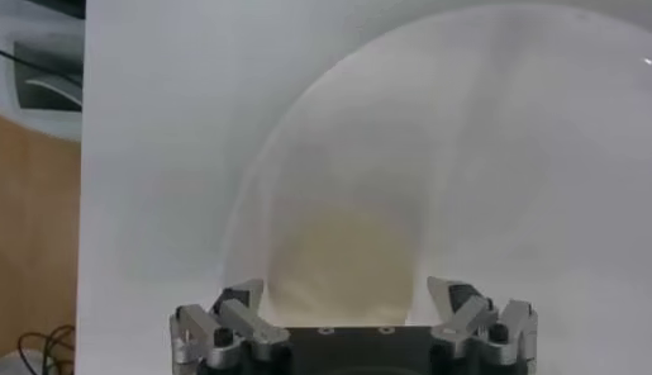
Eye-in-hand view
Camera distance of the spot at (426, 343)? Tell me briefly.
I'd estimate 15.4 centimeters.
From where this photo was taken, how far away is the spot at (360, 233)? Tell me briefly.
It's 23.7 centimeters away.
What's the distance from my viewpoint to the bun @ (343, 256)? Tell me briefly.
24.2 centimeters.
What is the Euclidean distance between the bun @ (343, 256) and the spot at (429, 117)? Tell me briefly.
Close to 9.2 centimeters.
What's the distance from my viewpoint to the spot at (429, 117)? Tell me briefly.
Depth: 23.1 centimeters.
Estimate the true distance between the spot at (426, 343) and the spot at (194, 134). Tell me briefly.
Roughly 17.4 centimeters.
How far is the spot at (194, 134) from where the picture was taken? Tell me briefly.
The depth is 24.9 centimeters.
